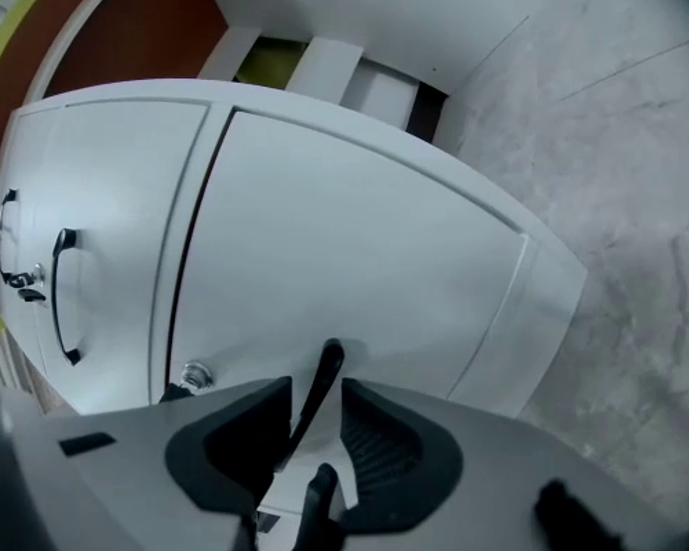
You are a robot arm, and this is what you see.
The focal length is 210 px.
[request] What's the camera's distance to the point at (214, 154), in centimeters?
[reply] 7.8 centimeters
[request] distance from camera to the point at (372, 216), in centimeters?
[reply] 10.4 centimeters
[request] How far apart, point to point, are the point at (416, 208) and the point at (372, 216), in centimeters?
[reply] 2.4 centimeters
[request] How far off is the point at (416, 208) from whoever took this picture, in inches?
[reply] 4.2 inches
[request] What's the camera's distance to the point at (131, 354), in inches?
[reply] 3.5 inches
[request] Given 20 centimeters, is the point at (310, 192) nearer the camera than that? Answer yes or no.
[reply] yes
